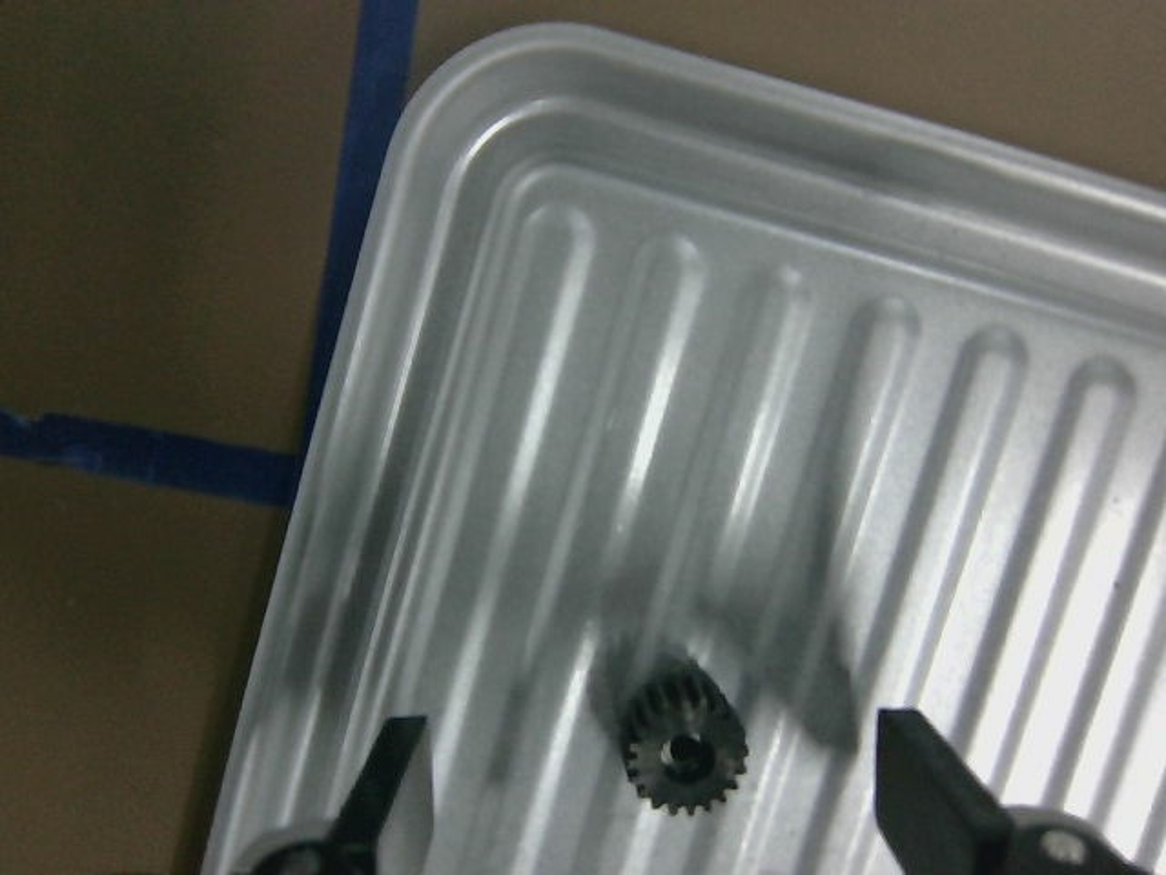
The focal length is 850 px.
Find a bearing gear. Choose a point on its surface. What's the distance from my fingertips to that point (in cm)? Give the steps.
Where the fingertips would meet: pixel (649, 742), depth ≈ 16.0 cm
Bearing gear: pixel (685, 748), depth ≈ 15.0 cm
Forward = object depth - fingertip depth = 15.0 - 16.0 = -1.0 cm
Right of the fingertips ≈ 0.6 cm
Down from the fingertips ≈ -0.2 cm
Distance = √(forward² + right² + down²) = √((-1.0)² + 0.6² + (-0.2)²) = 1.2 cm
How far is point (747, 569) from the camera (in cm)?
15.7
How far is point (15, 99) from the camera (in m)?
0.15
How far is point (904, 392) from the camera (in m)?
0.15
